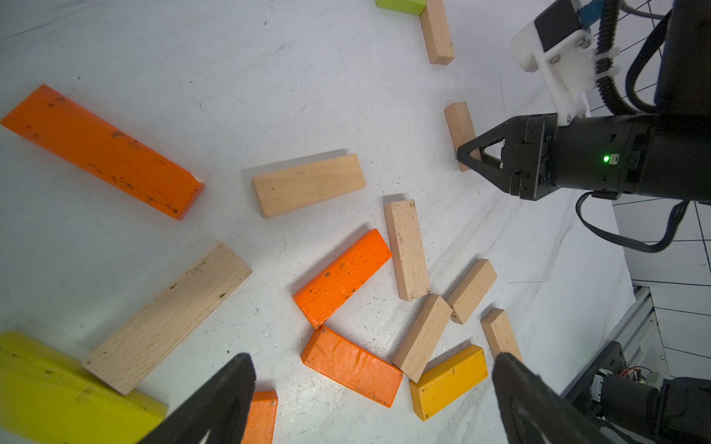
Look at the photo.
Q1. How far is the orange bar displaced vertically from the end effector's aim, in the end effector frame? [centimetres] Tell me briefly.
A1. Just 10.1 cm down.

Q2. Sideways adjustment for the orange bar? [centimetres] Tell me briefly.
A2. Should be 1.1 cm to the left.

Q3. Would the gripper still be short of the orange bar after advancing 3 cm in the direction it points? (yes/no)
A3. yes

